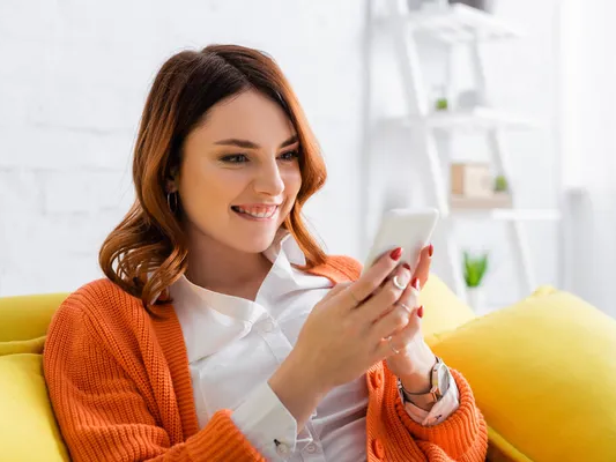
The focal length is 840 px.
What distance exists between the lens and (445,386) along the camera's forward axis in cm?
121

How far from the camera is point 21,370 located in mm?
1167

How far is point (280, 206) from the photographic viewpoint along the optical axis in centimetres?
131

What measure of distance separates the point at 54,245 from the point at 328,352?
3.30 feet

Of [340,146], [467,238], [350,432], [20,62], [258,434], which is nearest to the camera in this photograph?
[258,434]

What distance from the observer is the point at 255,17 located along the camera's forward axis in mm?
2403

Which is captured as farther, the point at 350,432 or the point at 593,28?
the point at 593,28

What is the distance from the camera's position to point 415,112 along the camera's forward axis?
291cm

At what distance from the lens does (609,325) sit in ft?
4.88

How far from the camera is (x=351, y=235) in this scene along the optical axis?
2.83m

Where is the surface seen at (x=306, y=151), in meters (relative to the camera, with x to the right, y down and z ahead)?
(0.00, -0.12, 1.33)

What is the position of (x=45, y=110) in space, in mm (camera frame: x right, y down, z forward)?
(-558, -257, 1799)

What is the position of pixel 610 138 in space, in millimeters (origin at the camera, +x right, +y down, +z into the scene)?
(1263, -388, 3512)

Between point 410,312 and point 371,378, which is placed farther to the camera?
point 371,378

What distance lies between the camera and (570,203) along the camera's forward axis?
3718 mm

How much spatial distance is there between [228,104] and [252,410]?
482mm

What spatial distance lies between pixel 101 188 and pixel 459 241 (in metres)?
1.81

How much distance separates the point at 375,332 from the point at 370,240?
74.2 inches

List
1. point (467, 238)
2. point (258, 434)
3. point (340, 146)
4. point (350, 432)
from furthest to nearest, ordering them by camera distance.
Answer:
point (467, 238), point (340, 146), point (350, 432), point (258, 434)

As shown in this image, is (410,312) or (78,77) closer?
(410,312)

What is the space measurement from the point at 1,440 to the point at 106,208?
100 centimetres

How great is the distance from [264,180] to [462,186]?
1950mm

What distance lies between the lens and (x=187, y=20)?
2178 millimetres
